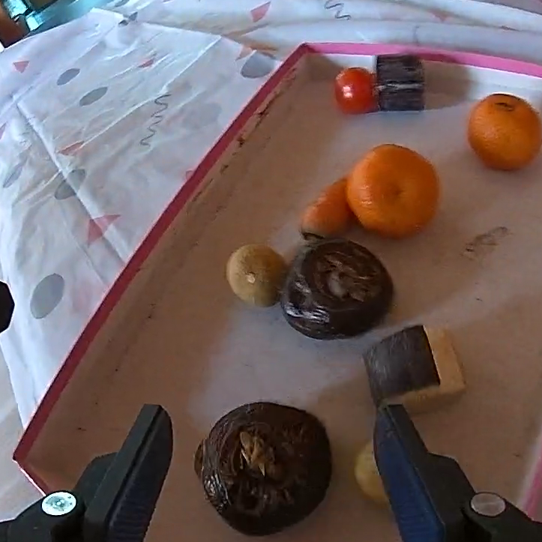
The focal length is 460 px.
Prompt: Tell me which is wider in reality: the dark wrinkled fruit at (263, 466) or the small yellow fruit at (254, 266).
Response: The dark wrinkled fruit.

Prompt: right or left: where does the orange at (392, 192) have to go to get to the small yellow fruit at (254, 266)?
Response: Left.

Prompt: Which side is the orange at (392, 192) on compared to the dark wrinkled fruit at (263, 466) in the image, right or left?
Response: Right.

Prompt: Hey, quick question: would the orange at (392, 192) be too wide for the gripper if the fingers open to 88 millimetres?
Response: Nope.

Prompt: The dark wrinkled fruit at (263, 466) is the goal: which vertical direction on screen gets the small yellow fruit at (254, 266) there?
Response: Down.

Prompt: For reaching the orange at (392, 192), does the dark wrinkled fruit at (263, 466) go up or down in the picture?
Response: Up.

